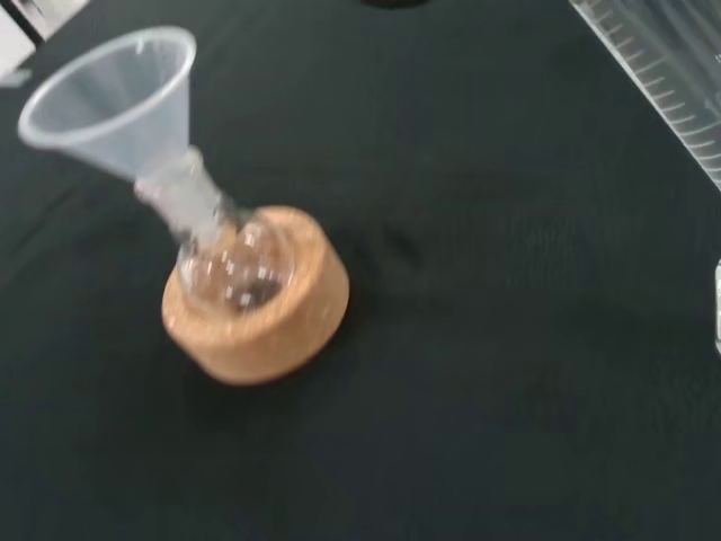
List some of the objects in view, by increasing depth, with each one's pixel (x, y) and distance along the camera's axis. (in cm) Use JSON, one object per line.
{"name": "clear plastic funnel", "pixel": [121, 108], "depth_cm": 24.4}
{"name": "cork ring stand", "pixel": [277, 338], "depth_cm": 28.2}

